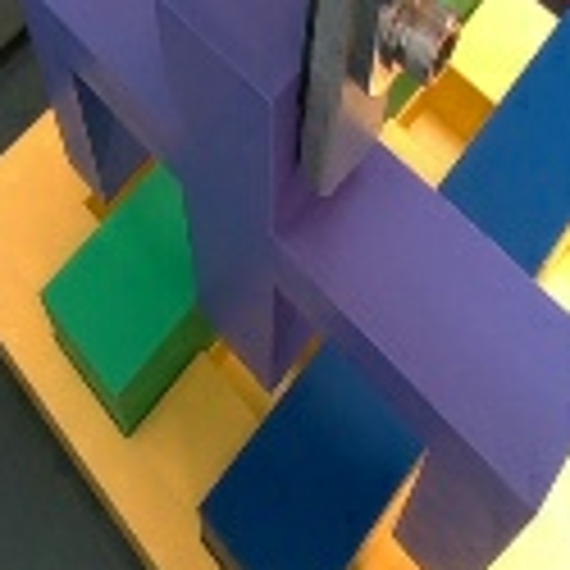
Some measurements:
[request] So how far away from us is point <408, 563> in this picture?
A. 257 millimetres B. 127 millimetres
[reply] A
[request] Find the distance between point <371, 34> and point <93, 544>.
A. 118 millimetres B. 67 millimetres C. 209 millimetres
[reply] C
[request] Give the 3D distance separating point <371, 266> and point <408, 563>.
A. 72 millimetres B. 132 millimetres C. 39 millimetres D. 242 millimetres
[reply] B
[request] Guess how far point <371, 34> is from the lens.
A. 51 millimetres B. 109 millimetres
[reply] B
[request] Between point <57, 143> and point <307, 75>, which is at greater depth?
A. point <307, 75> B. point <57, 143>
[reply] B
[request] Depth to point <467, 335>, please.
A. 145 millimetres B. 91 millimetres
[reply] A
